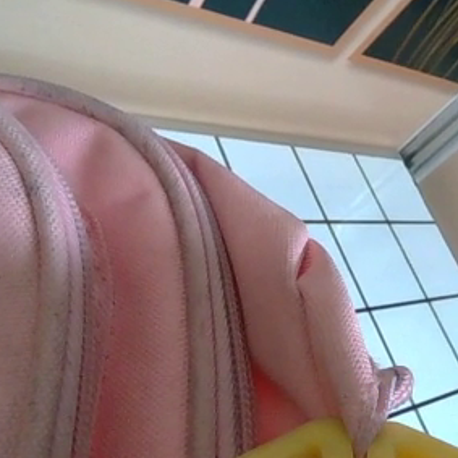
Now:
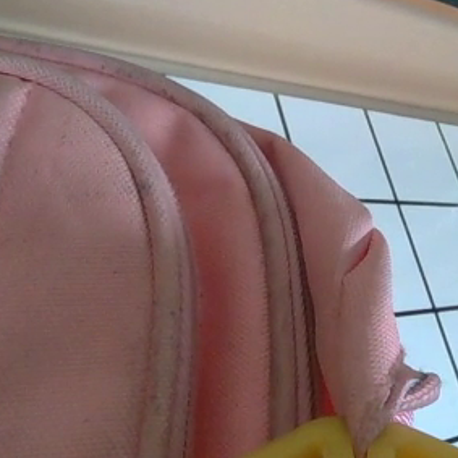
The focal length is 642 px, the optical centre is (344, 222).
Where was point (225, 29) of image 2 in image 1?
[60, 63]
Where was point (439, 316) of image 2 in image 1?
hidden
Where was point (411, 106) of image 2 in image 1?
[265, 131]
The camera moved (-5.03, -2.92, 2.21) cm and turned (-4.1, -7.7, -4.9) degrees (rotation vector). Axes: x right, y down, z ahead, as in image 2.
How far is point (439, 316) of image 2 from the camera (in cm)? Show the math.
Match in image 1: hidden, so can't triangulate
Depth ≈ 52.8 cm
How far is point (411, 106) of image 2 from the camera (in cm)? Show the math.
Match in image 1: (265, 131)
Lens distortion: small
With the camera's turn undone = (265, 131) rotated by (4.1, 7.7, 4.9) degrees = (361, 82)
Disparity in x = 361 − 411 = -50 px
Pixels from centre = 361 − 344 = 17 px
Depth = (focal length × move right − pixels from centre × move ahead) / disparity = (642 × (-5.03) − 17 × 2.21) / (-50) = (-3229.26 − 37.57) / (-50) = -3266.83 / (-50) = 65.3 cm
